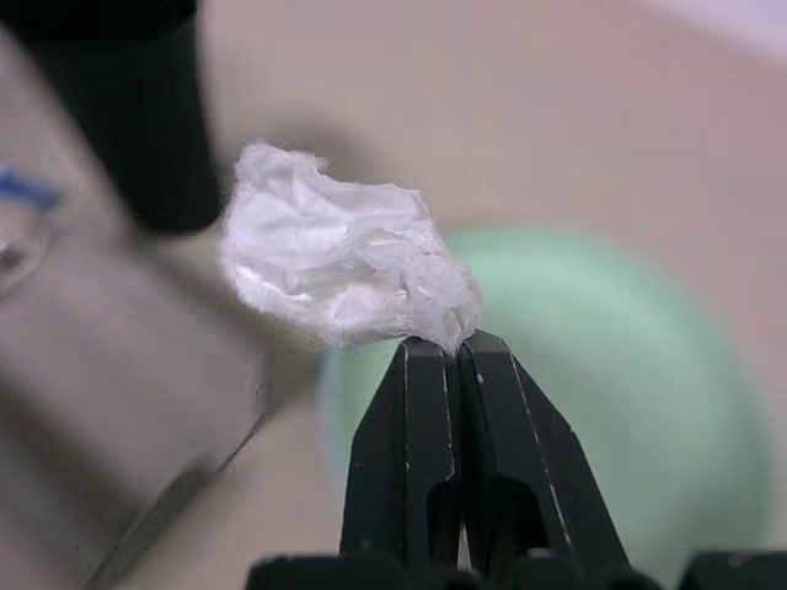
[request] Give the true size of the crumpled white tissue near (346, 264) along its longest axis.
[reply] I'd put the crumpled white tissue near (346, 264) at 6.3cm.
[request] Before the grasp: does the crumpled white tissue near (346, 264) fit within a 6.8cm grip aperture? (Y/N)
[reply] Y.
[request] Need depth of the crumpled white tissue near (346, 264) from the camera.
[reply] Somewhere near 10.4cm.
